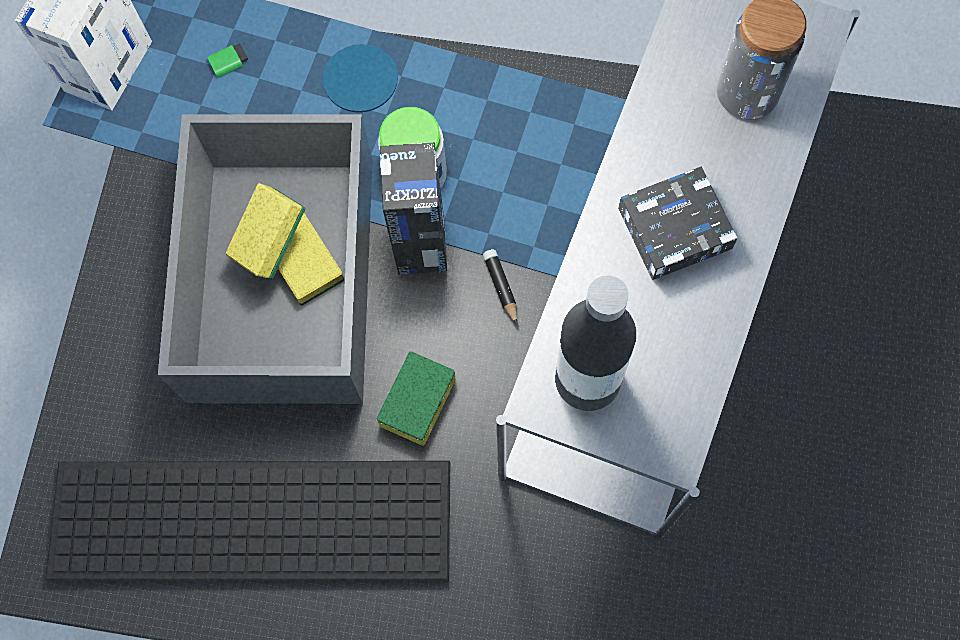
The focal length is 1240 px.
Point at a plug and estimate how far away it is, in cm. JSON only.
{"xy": [227, 59], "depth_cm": 151.5}
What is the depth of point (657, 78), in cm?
120.8
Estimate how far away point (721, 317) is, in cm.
113.1
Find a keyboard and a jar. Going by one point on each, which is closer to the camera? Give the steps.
Keyboard: at (250, 521), depth ≈ 133.9 cm
Jar: at (761, 57), depth ≈ 108.5 cm
Comparison: 108.5 < 133.9
Answer: jar
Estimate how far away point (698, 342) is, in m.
1.124
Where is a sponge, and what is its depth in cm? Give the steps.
Position in the image: (416, 398)
Opposite edges: (399, 434), (434, 361)
Size in the image = sqrt((434 - 399)^2 + (434 - 361)^2) = 81 px
Physical size ≈ 9.0 cm
Depth = focal length * physical size / size in the image = 1240 * 9.0 / 81 = 137.8 cm
